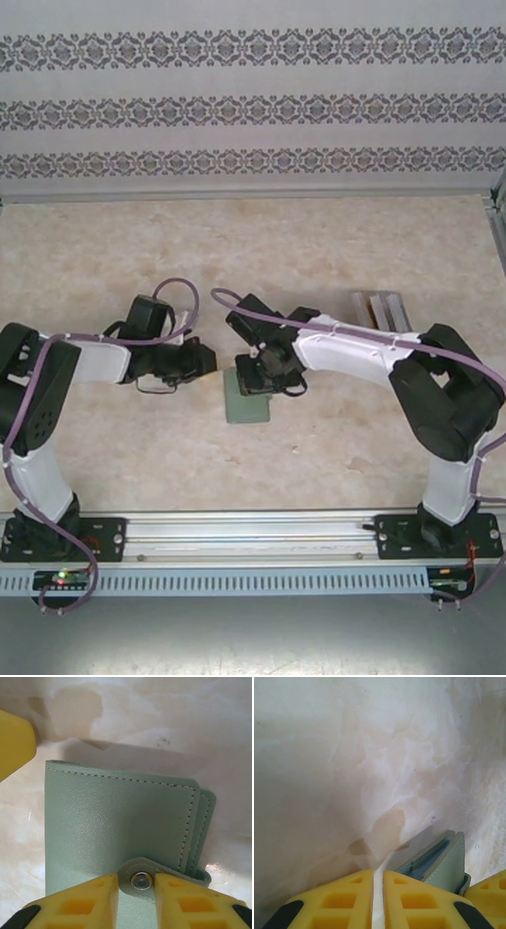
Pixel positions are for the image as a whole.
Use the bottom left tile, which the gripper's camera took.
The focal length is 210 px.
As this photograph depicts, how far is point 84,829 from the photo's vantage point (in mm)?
94

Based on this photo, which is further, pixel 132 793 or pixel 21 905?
pixel 21 905

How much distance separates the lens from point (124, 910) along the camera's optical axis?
0.334ft

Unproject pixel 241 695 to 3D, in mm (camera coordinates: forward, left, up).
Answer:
(81, -46, 43)

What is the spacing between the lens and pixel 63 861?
10.2cm

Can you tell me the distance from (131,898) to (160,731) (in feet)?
0.264

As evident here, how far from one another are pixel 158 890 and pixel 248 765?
65mm

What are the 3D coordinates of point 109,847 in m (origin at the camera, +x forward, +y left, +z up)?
(0.093, 0.007, -0.020)

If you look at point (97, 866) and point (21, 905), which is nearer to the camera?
point (97, 866)

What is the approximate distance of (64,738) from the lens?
0.106m

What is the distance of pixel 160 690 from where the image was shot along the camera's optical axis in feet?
0.289

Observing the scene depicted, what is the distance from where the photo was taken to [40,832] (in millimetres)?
126

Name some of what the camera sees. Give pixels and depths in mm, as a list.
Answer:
- closed card holder [120,818]: 89 mm

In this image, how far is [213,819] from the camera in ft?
0.317

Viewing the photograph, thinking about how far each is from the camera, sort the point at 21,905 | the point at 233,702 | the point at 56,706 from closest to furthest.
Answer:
the point at 233,702 → the point at 56,706 → the point at 21,905

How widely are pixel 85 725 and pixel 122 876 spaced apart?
0.073 metres

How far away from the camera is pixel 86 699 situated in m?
0.098

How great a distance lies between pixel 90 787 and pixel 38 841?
63 millimetres
